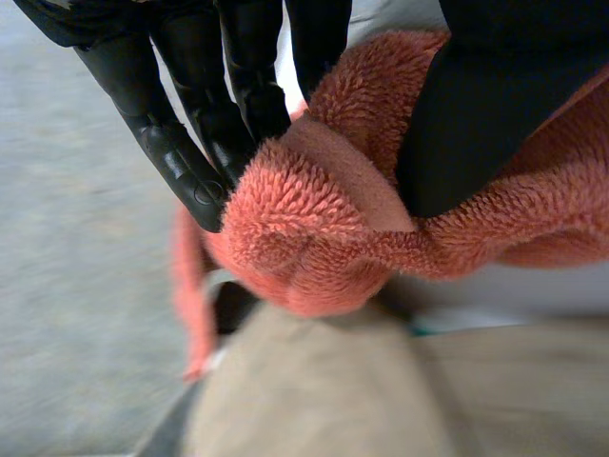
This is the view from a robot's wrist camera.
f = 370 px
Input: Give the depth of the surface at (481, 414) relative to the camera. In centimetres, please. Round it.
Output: 11 cm.
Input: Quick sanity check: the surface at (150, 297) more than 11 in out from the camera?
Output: Yes.
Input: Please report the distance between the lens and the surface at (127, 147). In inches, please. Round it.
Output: 17 in.
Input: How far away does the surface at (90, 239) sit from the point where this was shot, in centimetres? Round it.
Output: 41 cm.
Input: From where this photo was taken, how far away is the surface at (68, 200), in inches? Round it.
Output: 16 in.
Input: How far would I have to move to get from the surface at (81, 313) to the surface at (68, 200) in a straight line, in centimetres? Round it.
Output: 13 cm.
